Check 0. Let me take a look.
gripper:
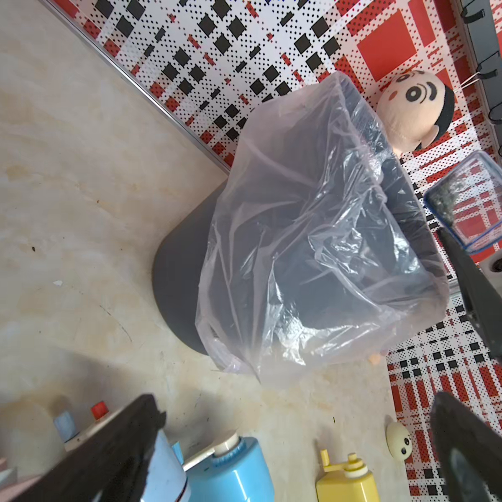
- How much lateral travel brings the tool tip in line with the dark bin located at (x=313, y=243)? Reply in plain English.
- My estimate is 1.4 centimetres right.
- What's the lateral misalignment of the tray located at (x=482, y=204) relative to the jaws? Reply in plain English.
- From here, 13.2 centimetres right.
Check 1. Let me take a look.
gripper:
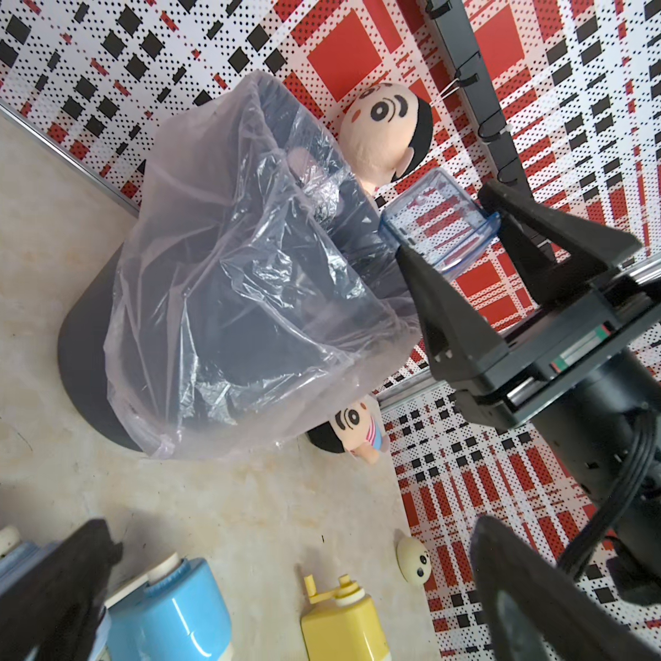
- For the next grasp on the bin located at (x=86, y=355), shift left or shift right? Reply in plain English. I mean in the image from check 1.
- Hmm, left.
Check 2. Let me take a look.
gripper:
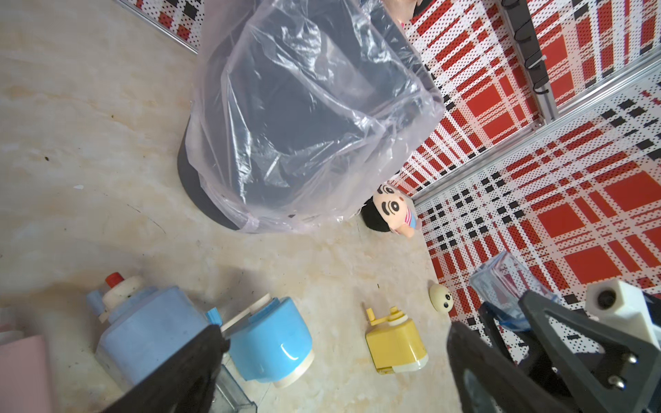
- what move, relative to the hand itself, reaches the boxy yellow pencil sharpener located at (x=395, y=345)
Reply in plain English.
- Head 9.8 centimetres right, 26.8 centimetres down and 17.4 centimetres forward.
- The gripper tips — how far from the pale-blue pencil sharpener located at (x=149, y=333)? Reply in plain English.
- Something like 14.9 centimetres.
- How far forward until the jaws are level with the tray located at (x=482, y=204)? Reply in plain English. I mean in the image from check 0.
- About 12.5 centimetres.
